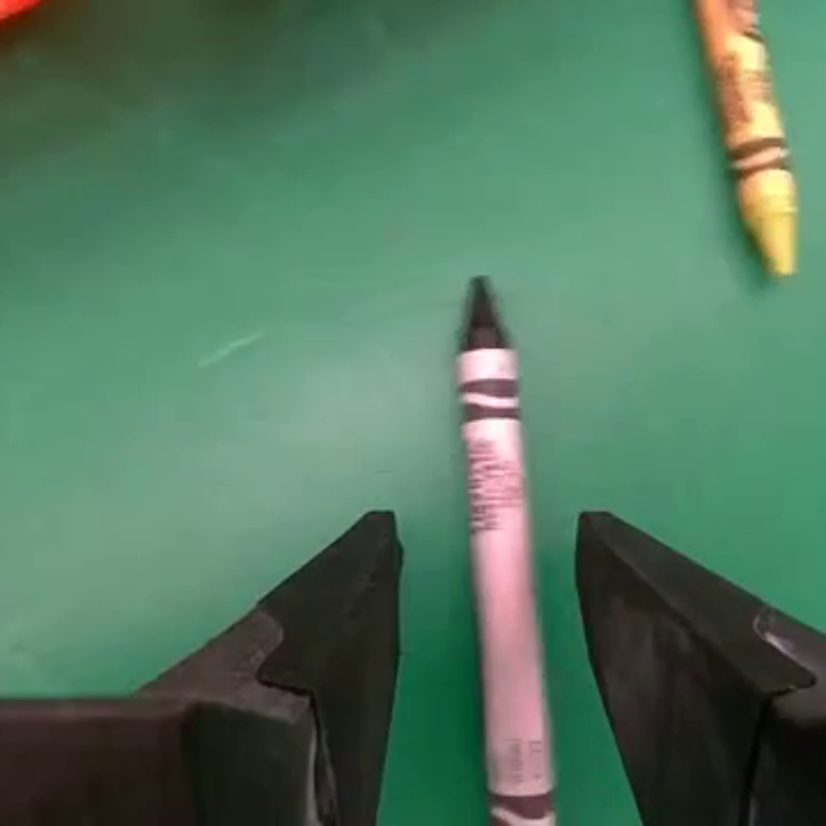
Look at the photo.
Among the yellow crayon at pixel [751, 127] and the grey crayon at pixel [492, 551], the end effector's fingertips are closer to the grey crayon.
